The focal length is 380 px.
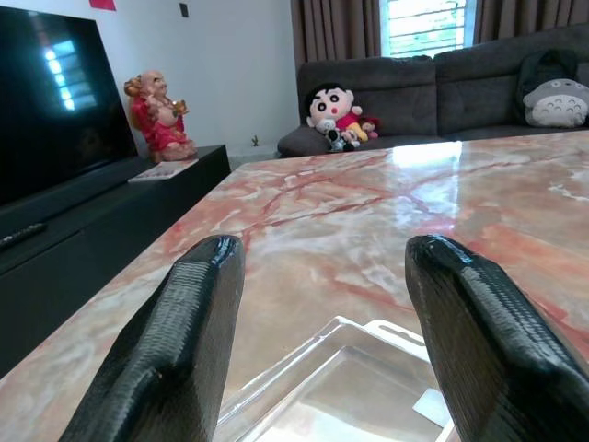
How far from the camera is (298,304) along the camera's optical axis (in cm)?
32.2

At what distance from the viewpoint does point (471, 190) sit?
1.649ft

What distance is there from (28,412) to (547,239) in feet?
1.478

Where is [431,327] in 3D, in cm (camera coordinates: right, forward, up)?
(3.2, 8.9, -2.6)

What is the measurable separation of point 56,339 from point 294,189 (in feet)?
1.277

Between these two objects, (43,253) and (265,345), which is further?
(43,253)

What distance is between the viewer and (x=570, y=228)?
1.228 feet

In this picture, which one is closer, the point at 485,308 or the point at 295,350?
the point at 485,308

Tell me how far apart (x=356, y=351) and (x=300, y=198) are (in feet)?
1.110

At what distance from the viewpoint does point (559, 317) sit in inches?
10.32

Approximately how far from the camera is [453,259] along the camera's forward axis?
0.265 ft

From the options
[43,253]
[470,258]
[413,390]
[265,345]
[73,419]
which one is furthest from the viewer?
[43,253]

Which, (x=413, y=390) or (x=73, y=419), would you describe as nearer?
(x=73, y=419)

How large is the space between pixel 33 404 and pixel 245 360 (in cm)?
14.9

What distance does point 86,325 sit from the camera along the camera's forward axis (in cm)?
34.0

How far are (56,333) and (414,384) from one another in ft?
1.012

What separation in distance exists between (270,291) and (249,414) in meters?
0.132

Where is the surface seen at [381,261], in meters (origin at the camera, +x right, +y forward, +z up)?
(0.081, 0.365, -0.044)

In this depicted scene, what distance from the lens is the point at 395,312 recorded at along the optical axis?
29.3 cm

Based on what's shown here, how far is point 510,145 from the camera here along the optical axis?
0.680 metres

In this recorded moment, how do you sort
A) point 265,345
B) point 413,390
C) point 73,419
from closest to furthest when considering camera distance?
point 73,419 → point 413,390 → point 265,345

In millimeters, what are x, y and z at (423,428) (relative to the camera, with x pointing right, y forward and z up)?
(68, 201, -115)

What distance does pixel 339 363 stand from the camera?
25.2 cm
